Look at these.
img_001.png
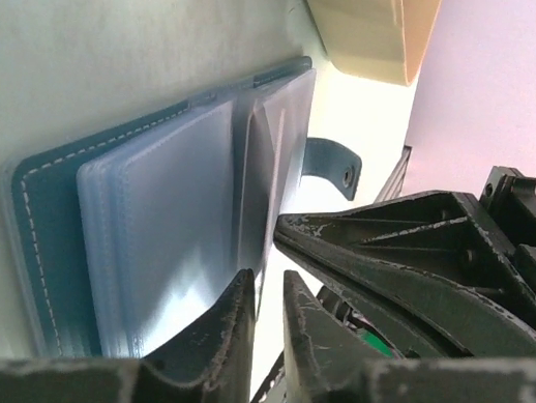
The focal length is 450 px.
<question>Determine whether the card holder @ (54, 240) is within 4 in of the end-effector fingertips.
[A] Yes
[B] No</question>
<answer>A</answer>
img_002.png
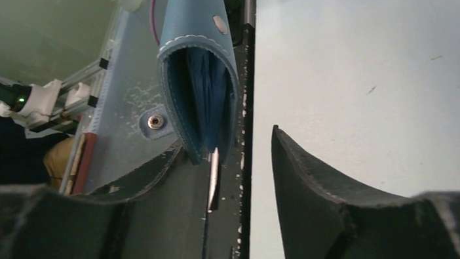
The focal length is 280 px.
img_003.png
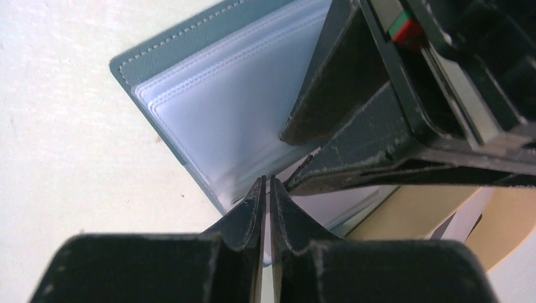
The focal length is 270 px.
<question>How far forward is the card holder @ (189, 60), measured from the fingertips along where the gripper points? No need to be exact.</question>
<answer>1 in</answer>
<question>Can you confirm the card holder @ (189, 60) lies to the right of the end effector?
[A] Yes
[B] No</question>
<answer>B</answer>
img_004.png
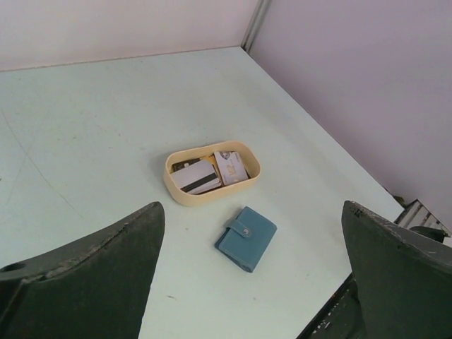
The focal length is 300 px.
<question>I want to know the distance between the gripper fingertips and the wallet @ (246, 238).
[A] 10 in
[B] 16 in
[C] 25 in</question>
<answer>B</answer>
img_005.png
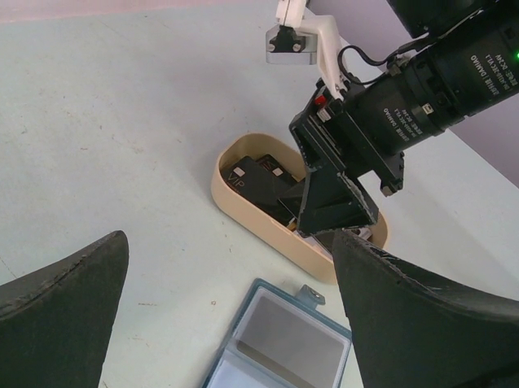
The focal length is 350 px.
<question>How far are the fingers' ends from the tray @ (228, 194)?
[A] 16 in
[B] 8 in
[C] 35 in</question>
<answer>B</answer>
